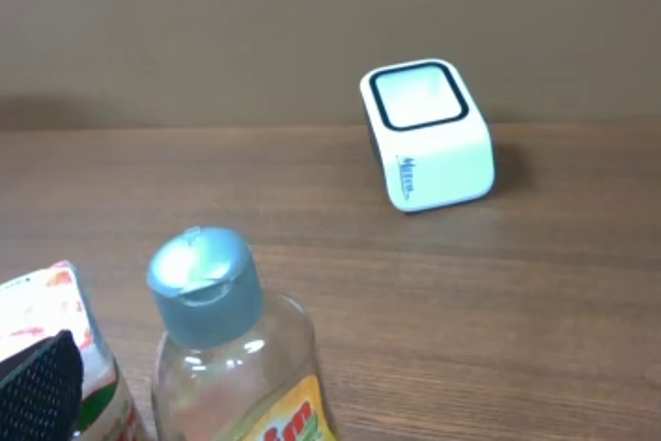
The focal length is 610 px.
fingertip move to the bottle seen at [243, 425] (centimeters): 4 left; 8 down; 6 forward
